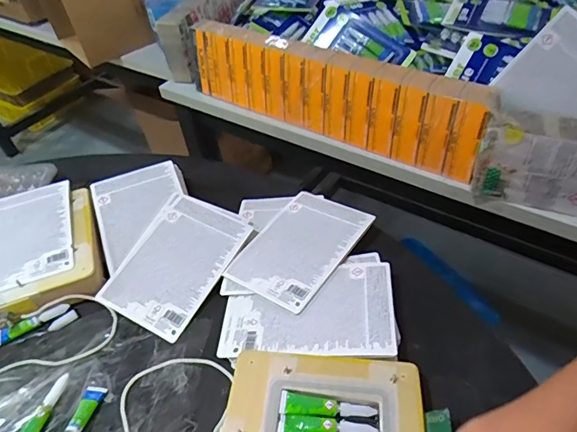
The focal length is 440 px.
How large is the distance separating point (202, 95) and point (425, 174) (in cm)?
44.7

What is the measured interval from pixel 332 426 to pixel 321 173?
497 millimetres

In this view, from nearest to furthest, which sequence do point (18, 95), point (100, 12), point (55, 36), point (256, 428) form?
point (256, 428) < point (100, 12) < point (55, 36) < point (18, 95)

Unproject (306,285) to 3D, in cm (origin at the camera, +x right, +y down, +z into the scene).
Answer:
(2.0, 7.6, 48.8)

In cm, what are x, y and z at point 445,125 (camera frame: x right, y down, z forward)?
(20.0, -11.5, 56.3)

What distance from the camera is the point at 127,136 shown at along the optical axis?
2.180 m

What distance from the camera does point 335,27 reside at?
0.703 meters

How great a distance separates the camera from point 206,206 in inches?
22.75

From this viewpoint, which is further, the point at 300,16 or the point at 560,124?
the point at 300,16

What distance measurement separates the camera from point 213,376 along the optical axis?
1.467ft

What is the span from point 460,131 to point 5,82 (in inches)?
88.90

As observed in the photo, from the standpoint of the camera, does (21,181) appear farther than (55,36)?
No

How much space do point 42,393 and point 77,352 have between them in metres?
0.049

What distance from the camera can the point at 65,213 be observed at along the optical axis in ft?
1.863

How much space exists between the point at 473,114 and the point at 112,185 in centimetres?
47.8

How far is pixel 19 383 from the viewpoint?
1.492 feet

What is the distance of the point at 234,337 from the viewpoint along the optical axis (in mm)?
462

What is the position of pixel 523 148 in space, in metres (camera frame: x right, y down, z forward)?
(0.266, -0.076, 0.502)

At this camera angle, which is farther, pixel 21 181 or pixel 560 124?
pixel 21 181

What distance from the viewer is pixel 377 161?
2.135 ft

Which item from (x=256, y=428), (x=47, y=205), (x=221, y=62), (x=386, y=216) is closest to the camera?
(x=256, y=428)

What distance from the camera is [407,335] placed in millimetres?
459

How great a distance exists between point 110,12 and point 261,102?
441 millimetres
